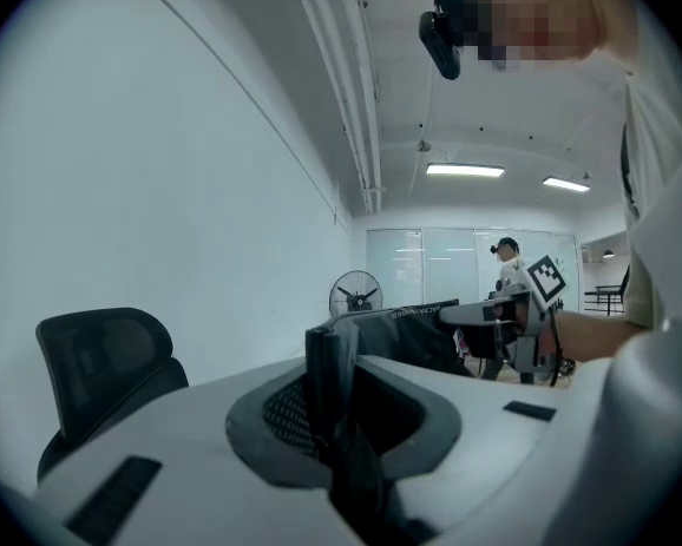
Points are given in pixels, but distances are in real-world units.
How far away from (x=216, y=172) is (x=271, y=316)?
78.4 centimetres

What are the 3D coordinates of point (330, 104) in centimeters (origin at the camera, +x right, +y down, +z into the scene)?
(-12.0, -220.2, 177.0)

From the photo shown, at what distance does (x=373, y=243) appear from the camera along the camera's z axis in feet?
11.672

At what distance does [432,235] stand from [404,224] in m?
0.609

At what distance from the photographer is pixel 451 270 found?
10.368 ft

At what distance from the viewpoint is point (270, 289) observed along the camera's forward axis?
97.7cm

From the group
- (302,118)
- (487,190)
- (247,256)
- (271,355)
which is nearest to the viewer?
(247,256)

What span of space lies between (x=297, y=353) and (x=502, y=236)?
13.973ft

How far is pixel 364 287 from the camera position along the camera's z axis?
2394mm

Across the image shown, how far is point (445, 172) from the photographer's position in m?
2.228

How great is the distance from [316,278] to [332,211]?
99.8 cm

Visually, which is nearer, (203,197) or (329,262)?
(203,197)

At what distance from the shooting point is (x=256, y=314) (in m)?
0.849

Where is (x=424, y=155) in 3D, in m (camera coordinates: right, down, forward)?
(1.508, -2.106, 2.660)

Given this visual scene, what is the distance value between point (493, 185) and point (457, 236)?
1.615m

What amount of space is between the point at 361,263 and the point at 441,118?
2.979 m

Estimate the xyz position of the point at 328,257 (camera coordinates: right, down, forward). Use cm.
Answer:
(-14.4, -17.8, 205.5)

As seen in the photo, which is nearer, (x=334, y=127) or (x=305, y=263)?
(x=305, y=263)

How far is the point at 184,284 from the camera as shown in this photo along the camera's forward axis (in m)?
0.474

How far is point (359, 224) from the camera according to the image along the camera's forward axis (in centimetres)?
363.7

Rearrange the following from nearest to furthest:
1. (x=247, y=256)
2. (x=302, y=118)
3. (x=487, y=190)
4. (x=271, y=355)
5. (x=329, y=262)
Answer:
(x=247, y=256), (x=271, y=355), (x=302, y=118), (x=329, y=262), (x=487, y=190)

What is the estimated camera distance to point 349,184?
3434mm

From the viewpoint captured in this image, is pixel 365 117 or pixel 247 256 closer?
pixel 247 256
